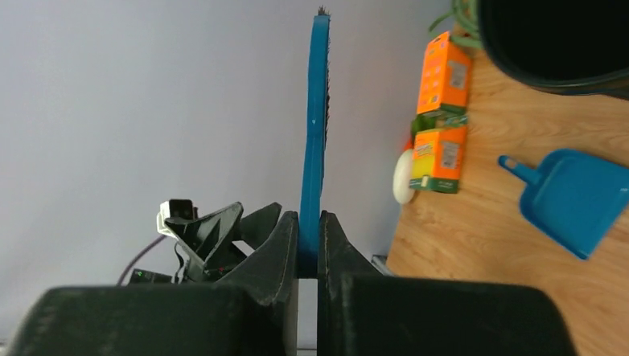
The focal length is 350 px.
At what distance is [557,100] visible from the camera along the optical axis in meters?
0.523

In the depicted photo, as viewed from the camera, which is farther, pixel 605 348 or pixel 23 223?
pixel 23 223

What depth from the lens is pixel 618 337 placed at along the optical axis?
15.96 inches

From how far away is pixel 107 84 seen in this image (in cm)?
66.1

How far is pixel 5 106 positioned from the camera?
62.4cm

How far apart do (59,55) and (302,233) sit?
0.740 meters

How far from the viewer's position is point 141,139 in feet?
2.308

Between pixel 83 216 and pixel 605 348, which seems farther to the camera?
pixel 83 216

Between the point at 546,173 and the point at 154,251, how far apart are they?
30.12 inches

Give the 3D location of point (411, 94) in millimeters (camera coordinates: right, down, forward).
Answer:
(238, -206, 848)

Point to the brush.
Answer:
[317,127]

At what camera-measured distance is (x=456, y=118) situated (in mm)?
698

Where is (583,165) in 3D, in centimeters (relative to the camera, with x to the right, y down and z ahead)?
(36.4, -1.6, 46.8)

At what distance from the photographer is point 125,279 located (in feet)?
2.503

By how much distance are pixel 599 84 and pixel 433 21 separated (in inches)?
27.22

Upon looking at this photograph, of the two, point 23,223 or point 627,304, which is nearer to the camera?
point 627,304

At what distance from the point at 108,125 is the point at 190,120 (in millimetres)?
158

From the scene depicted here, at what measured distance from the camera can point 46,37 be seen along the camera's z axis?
0.616 m
